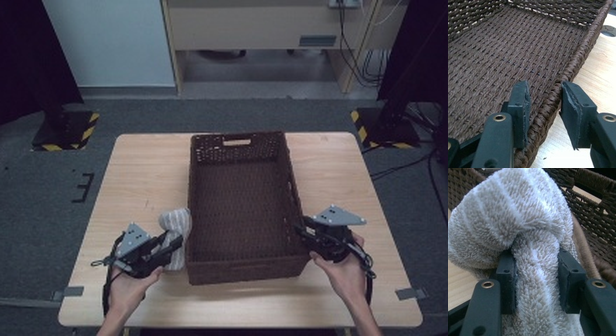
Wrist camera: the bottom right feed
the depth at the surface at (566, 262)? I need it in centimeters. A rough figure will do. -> 8 cm
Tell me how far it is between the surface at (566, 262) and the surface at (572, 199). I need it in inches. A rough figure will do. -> 13 in
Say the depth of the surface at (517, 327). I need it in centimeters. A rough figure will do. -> 8 cm
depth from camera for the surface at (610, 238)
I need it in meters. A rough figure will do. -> 0.34 m
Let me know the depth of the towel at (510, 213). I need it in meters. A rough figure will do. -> 0.08 m
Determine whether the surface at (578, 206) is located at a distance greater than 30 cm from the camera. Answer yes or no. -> Yes
